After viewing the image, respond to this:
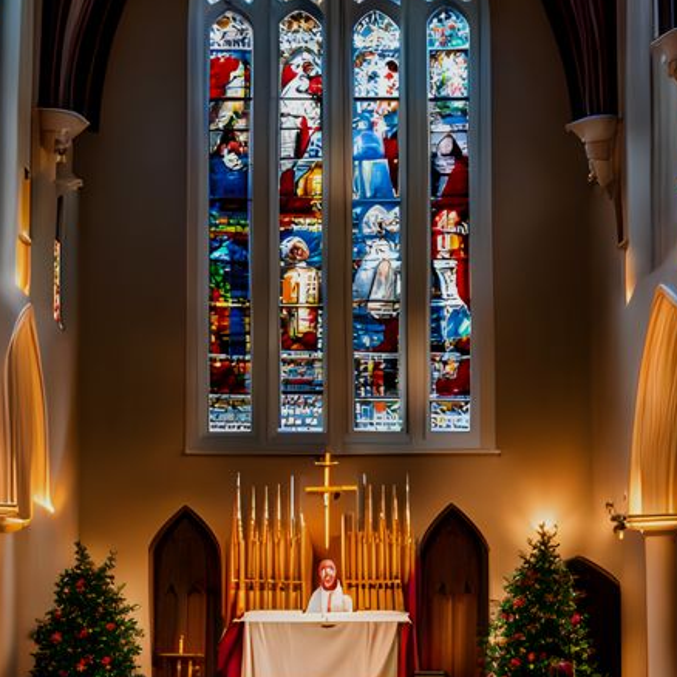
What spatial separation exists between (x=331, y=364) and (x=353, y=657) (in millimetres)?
4162

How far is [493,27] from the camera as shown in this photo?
2434cm

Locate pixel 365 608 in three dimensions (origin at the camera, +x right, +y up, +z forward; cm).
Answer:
(29, -292, 2262)

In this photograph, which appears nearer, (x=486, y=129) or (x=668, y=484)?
(x=668, y=484)

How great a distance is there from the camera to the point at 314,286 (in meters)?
24.2

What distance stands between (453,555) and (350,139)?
5.01 m

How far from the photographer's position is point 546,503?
933 inches

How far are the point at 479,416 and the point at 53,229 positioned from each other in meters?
5.61

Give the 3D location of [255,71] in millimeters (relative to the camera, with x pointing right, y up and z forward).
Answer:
(-988, 3184, 24488)

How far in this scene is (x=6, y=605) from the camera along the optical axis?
62.5 ft

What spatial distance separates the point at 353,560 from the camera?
22.8m

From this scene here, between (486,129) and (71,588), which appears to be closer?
(71,588)

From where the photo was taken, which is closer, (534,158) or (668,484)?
(668,484)

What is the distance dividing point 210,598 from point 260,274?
12.4 ft

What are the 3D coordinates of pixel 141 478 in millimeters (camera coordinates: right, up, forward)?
(-2259, -1598, 23744)

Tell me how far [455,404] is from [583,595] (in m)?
2.84

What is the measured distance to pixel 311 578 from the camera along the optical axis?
75.3 feet

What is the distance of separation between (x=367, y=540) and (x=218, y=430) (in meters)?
2.37

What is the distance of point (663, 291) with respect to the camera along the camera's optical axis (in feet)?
60.9

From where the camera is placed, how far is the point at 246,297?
24.2m

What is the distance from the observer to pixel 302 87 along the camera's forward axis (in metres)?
24.5
